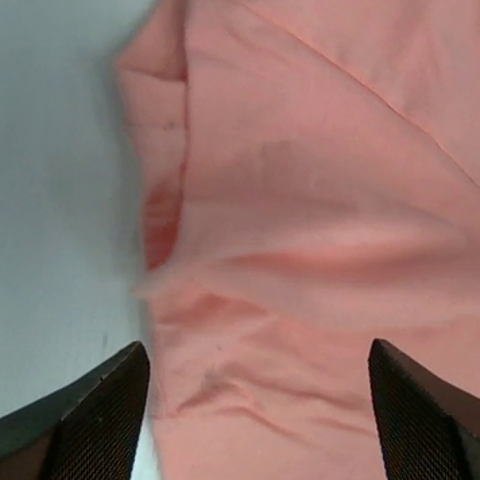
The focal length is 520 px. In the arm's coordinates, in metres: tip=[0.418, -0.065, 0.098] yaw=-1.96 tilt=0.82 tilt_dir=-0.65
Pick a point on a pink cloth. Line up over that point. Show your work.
Pink cloth: pixel (428, 157)
Where the gripper would land: (210, 314)
Gap right in the picture ≈ 0.102 m
Gap up in the picture ≈ 0.069 m
Picture right, in the arm's axes = (cos(yaw), sin(yaw)) = (cos(-1.96), sin(-1.96)) = (-0.379, -0.925)
Picture up, in the arm's axes = (-sin(yaw), cos(yaw)) = (0.925, -0.379)
Move = gap right × picture right + gap up × picture up = 0.102 × (-0.379, -0.925) + 0.069 × (0.925, -0.379) = (0.025, -0.121) m
New position = tip + move = (0.418, -0.065) + (0.025, -0.121) = (0.443, -0.186) m
Distance to move = √(0.025² + (-0.121)²) = 0.124 m
Lined up before moving (within 0.02 m)? 0.124 ≥ 0.02, so no
